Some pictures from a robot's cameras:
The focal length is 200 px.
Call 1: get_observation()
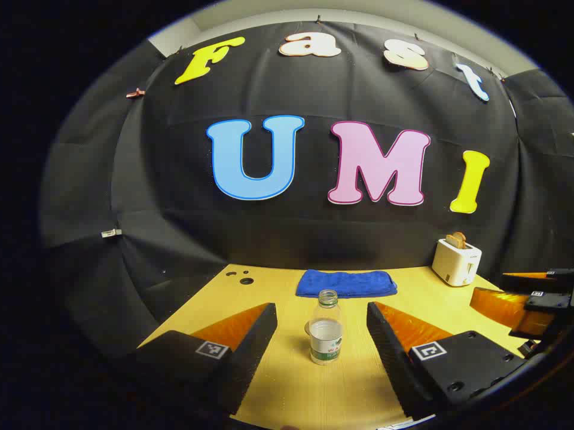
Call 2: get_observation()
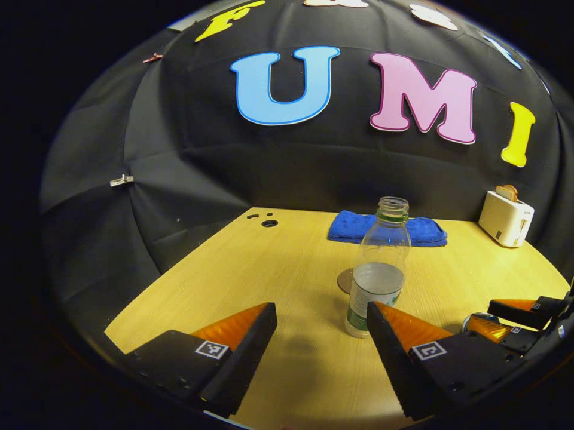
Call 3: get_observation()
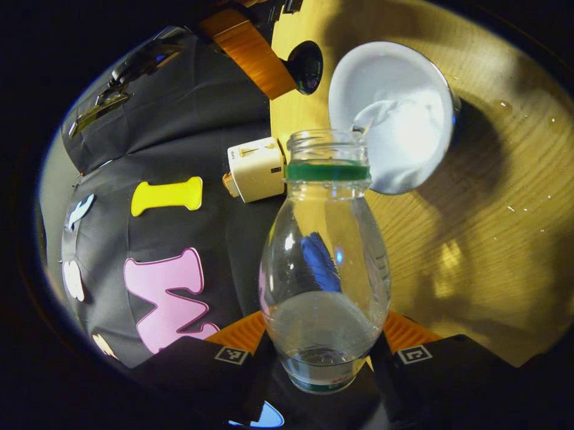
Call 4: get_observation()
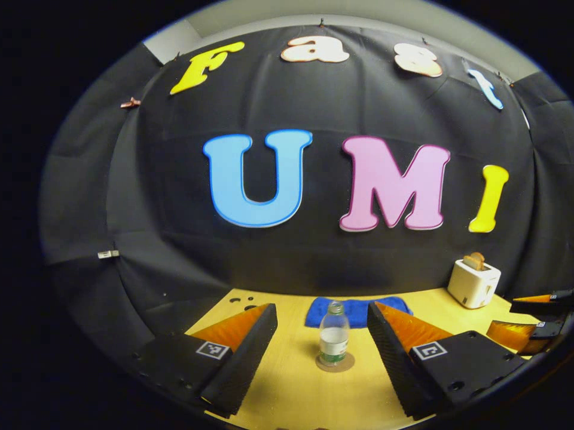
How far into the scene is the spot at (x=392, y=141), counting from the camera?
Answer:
around 0.437 m
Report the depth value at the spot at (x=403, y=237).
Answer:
around 0.495 m
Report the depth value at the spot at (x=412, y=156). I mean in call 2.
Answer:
around 0.424 m
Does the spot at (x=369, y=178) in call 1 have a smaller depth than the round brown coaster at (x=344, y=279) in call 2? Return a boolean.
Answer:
false
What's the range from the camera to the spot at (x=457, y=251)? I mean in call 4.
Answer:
around 0.477 m
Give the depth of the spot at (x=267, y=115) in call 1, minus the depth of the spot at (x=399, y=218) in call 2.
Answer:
0.392 m
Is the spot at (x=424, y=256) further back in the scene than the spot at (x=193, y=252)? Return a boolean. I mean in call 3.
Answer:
false
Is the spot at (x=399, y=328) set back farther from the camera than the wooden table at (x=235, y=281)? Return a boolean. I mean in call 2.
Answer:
false
